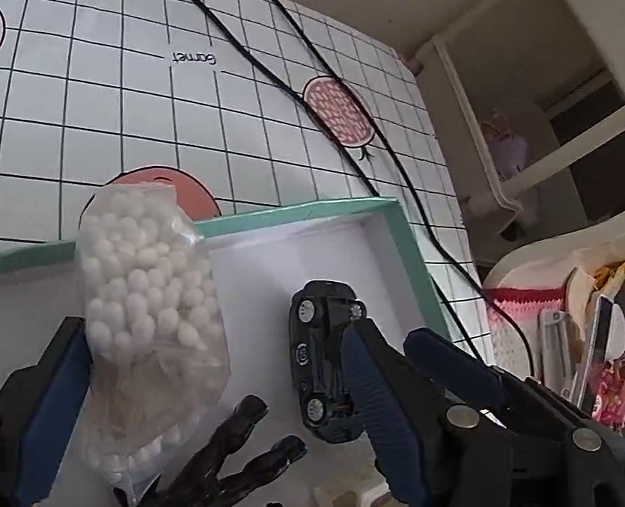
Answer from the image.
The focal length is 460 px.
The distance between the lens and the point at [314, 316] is 20.5cm.
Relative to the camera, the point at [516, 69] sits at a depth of 54.1cm.
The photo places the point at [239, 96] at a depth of 26.1cm.
